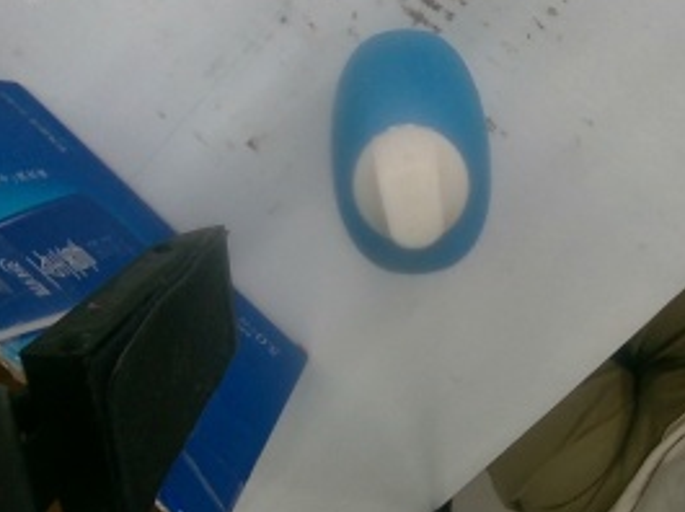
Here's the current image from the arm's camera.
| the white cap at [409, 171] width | 0.032 m |
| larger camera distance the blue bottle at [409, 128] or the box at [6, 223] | the box |
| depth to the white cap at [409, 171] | 0.151 m |
